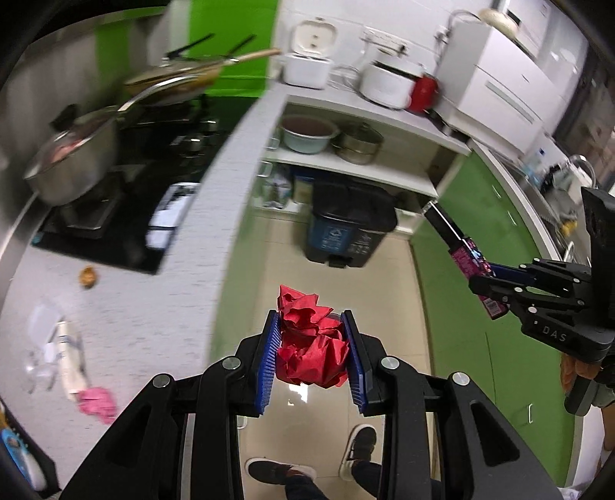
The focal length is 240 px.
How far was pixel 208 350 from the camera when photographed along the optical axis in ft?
0.809

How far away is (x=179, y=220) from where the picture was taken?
330 millimetres

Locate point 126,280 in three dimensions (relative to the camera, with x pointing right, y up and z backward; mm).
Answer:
(-263, -29, -263)

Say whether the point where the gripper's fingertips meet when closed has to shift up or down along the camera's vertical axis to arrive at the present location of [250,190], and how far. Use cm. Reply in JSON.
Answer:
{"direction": "up", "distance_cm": 16.2}

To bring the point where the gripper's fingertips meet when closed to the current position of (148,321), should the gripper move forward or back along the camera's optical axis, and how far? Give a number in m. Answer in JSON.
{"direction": "forward", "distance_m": 0.113}

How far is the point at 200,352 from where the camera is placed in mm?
239

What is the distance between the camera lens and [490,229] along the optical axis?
2.534 ft

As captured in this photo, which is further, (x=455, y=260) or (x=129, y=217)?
(x=129, y=217)

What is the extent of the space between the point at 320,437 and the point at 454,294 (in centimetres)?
89.4

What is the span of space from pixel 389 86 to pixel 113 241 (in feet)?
3.626

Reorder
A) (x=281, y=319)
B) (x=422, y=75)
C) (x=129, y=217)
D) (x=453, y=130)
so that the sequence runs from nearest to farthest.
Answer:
(x=281, y=319) < (x=129, y=217) < (x=422, y=75) < (x=453, y=130)

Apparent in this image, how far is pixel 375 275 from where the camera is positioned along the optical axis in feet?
4.339

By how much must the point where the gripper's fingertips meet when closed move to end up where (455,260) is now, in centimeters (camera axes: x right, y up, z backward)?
(13.1, 3.5, -5.3)

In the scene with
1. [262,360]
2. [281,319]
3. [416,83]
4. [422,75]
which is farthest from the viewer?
[416,83]

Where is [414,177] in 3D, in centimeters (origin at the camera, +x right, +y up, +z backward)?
(61.4, 48.8, -122.8)

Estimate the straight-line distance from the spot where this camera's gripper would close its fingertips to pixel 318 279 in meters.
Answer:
1.120

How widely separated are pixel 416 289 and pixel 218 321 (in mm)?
1277

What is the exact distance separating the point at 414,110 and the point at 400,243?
0.865 metres

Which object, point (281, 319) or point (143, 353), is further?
point (143, 353)

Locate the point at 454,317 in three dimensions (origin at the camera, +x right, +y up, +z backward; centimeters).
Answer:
(68.6, -26.7, -94.7)

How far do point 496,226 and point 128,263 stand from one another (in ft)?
3.713

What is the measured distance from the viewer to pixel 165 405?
0.055 meters

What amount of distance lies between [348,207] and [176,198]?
2.629 feet

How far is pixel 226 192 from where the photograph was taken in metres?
0.390

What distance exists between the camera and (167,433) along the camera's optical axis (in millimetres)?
46

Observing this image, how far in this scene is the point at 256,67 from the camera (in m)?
0.670

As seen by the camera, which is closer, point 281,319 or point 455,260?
point 281,319
